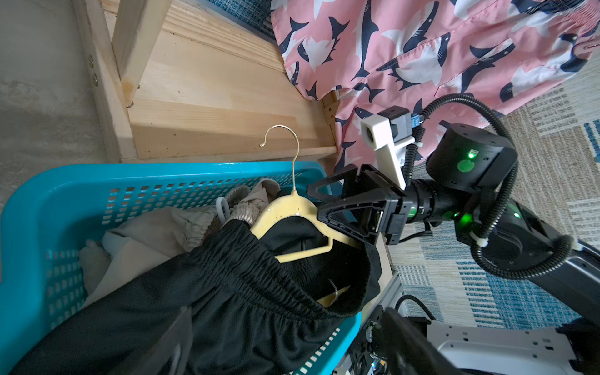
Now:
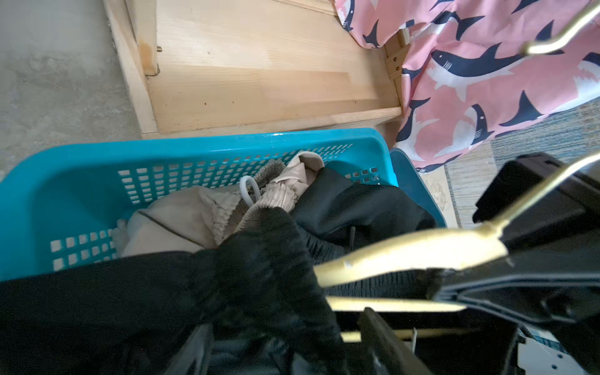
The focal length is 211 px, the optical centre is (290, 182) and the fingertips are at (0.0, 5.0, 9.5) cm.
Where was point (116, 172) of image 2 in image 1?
[109, 190]
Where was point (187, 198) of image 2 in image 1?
[158, 219]
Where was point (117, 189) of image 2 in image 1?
[99, 208]
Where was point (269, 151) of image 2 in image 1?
[238, 176]
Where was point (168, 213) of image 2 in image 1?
[143, 232]
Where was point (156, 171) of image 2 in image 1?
[141, 191]
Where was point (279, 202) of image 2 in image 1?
[250, 216]
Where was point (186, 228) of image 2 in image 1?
[160, 245]
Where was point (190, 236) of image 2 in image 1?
[165, 251]
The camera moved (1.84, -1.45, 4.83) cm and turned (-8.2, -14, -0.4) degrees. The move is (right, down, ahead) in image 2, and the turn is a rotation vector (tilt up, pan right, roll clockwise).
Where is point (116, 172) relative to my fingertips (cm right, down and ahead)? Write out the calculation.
In image 1: (109, 190)
Lens distortion: small
Corrected for the turn = (109, 190) rotated by (8.2, 14, 0.4) degrees = (184, 160)
Parallax in x = 184 - 116 = 68 px
Pixels from centre = 184 - 290 = -106 px
Depth = (focal length × move right - pixels from centre × move ahead) / parallax = (211 × 1.84 - (-106) × 4.83) / 68 = (388.24 - (-511.98)) / 68 = 900.22 / 68 = 13.2 cm
Right of the camera = (x - centre x) × depth / focal length = (116 - 290) × 13.2 / 211 = -10.9 cm
Down from the camera = (y - centre y) × depth / focal length = (172 - 182) × 13.2 / 211 = -0.6 cm
From the fingertips = (right, down, depth) - fingertips = (-10.9, -0.6, 13.2) - (0.0, 5.0, 9.5) = (-10.9, -5.6, 3.7) cm
Would closing now pinch that exact spot? no
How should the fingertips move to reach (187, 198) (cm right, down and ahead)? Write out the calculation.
In image 1: (158, 219)
Lens distortion: small
Corrected for the turn = (158, 219) rotated by (8.2, 14, 0.4) degrees = (222, 185)
Parallax in x = 222 - 187 = 35 px
Pixels from centre = 222 - 290 = -68 px
Depth = (focal length × move right - pixels from centre × move ahead) / parallax = (211 × 1.84 - (-68) × 4.83) / 35 = (388.24 - (-328.44)) / 35 = 716.68 / 35 = 20.5 cm
Right of the camera = (x - centre x) × depth / focal length = (187 - 290) × 20.5 / 211 = -10.0 cm
Down from the camera = (y - centre y) × depth / focal length = (198 - 182) × 20.5 / 211 = 1.6 cm
From the fingertips = (right, down, depth) - fingertips = (-10.0, 1.6, 20.5) - (0.0, 5.0, 9.5) = (-10.0, -3.4, 11.0) cm
Would closing now pinch that exact spot? no
